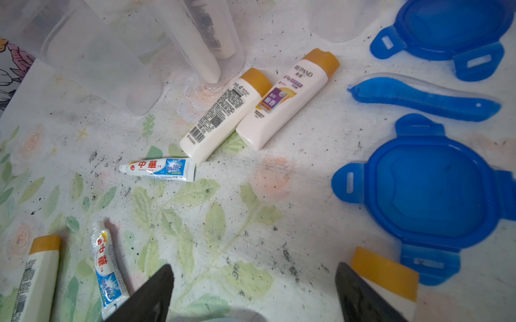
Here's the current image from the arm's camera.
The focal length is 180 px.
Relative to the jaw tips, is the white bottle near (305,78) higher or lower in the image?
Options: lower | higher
higher
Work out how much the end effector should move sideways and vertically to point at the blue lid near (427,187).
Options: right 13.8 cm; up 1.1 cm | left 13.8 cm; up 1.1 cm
right 13.8 cm; up 1.1 cm
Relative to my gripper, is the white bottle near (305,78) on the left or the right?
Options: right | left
right
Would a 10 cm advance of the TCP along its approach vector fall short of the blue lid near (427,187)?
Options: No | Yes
No
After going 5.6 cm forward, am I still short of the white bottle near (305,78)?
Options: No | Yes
Yes
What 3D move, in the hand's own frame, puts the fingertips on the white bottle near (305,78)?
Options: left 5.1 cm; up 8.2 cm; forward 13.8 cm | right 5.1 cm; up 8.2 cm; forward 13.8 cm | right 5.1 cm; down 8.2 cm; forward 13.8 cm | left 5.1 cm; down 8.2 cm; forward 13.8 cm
right 5.1 cm; up 8.2 cm; forward 13.8 cm
